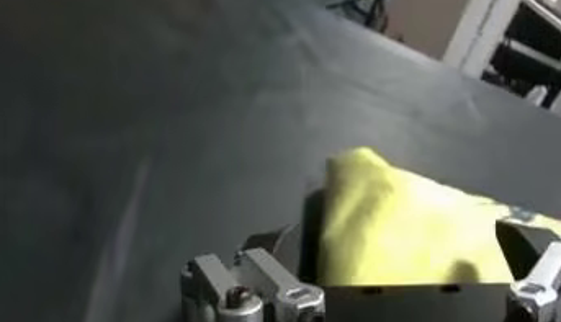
* **nearest to cam (the shirt located at 411,234|the spot at 95,123):** The shirt located at 411,234.
* **depth at the spot at 169,250:** 9.4 inches.
* **extra depth of the spot at 260,87 over the spot at 100,100:** 3.1 inches.
* **camera depth of the spot at 161,77:** 13.9 inches.
* **the shirt located at 411,234 → the spot at 260,87 length:** 7.1 inches.
* **lens-to-spot at 102,192 distance:** 10.0 inches.
* **the spot at 406,147 depth (from camera):** 15.6 inches.
